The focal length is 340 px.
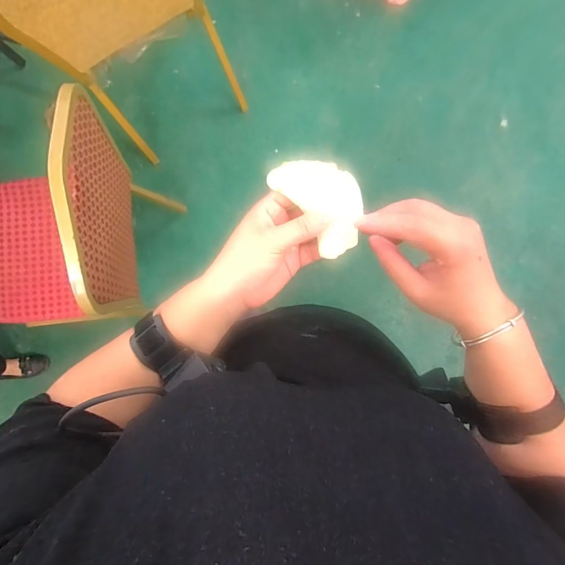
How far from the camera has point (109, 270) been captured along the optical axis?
0.67 meters

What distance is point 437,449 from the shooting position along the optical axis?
33.3cm

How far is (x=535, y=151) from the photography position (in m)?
1.26

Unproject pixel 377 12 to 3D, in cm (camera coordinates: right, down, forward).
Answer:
(36.8, -104.1, 131.9)

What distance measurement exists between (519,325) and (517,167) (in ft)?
4.20

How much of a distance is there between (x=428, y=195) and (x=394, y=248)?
118.5 cm

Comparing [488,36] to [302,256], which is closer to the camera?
[302,256]

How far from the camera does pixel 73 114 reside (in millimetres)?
564

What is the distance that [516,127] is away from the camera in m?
1.28

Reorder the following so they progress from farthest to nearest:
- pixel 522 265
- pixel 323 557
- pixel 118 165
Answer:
pixel 522 265 > pixel 118 165 > pixel 323 557

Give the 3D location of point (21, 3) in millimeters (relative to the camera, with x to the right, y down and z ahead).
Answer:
(-483, -517, 632)

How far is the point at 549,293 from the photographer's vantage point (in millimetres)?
1270

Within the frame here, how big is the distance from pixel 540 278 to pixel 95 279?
4.772 ft

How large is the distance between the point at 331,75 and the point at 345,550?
149.6cm

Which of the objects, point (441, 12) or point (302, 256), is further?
point (441, 12)

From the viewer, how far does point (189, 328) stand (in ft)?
0.97

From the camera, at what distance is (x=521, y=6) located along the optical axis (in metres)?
1.29

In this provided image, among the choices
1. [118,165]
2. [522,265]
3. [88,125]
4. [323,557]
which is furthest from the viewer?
[522,265]

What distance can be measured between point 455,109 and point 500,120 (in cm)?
16.6

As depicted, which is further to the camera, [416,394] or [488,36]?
[488,36]

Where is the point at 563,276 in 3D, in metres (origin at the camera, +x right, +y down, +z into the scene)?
(1.039, -0.023, 1.262)

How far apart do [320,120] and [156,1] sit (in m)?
0.71

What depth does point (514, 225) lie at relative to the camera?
128.1cm
